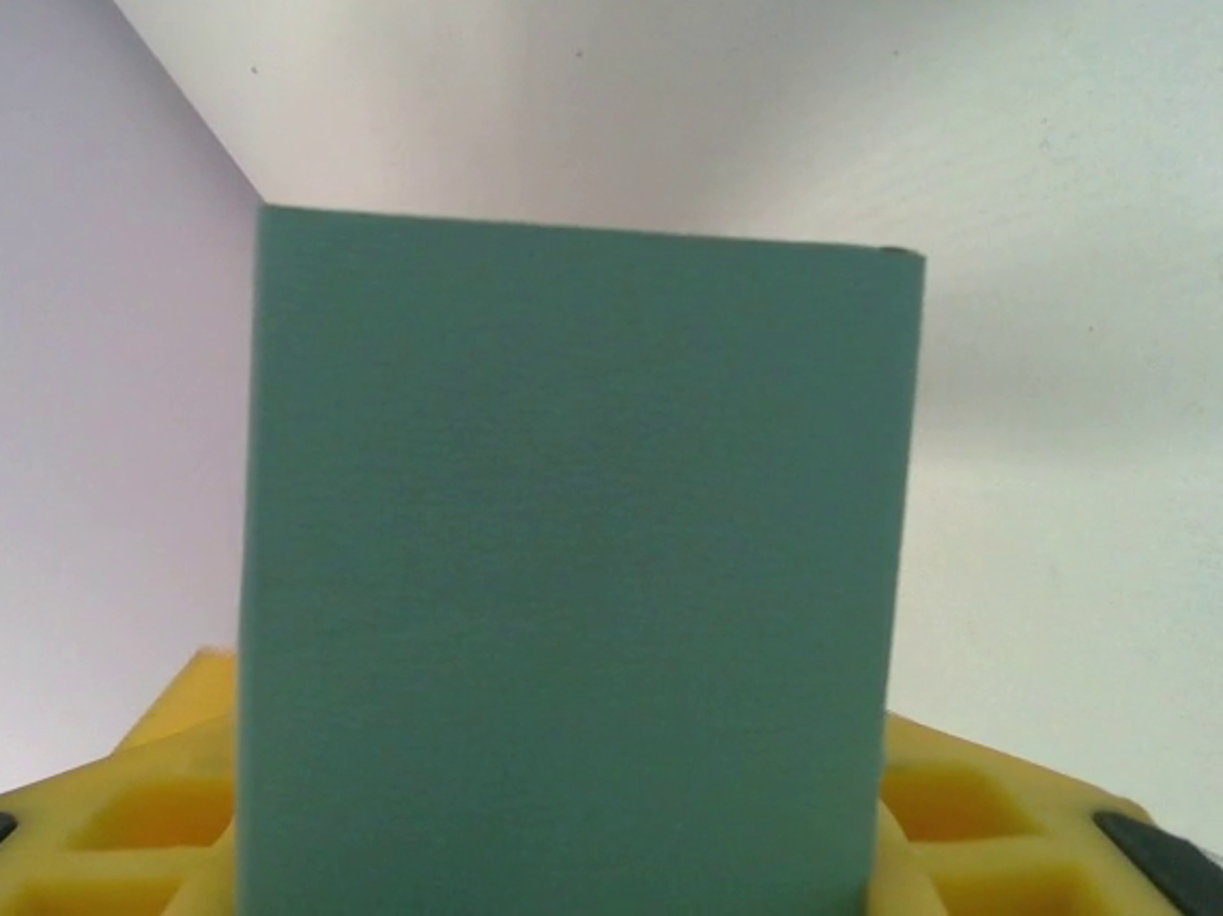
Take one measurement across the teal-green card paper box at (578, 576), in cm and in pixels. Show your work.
Physical size ≈ 4.3 cm
Endpoints: (245, 561), (894, 592)
Size in the image = √((894 - 245)² + (592 - 561)²) = 650 px
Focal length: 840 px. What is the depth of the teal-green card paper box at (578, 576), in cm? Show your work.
Depth = focal length × physical size / size in the image = 840 × 4.3 / 650 = 5.6 cm
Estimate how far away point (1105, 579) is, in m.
0.20
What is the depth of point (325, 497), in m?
0.05
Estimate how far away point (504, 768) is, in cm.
5.4
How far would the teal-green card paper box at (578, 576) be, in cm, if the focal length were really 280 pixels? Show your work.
Depth = focal length × physical size / size in the image = 280 × 4.3 / 650 = 1.9 cm
